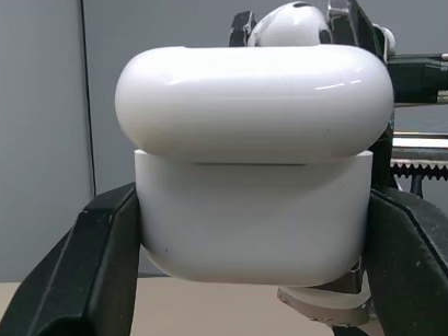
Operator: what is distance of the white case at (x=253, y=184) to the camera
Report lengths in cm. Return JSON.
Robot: {"value_cm": 8.6}
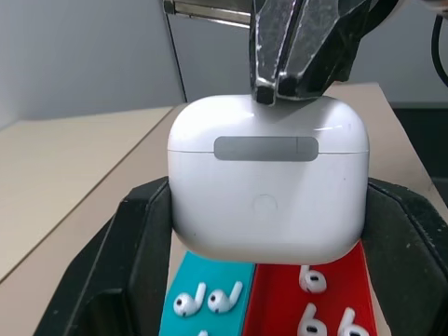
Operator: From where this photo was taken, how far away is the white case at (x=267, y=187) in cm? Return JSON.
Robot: {"value_cm": 9.0}
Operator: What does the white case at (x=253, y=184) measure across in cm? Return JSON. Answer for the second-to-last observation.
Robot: {"value_cm": 4.8}
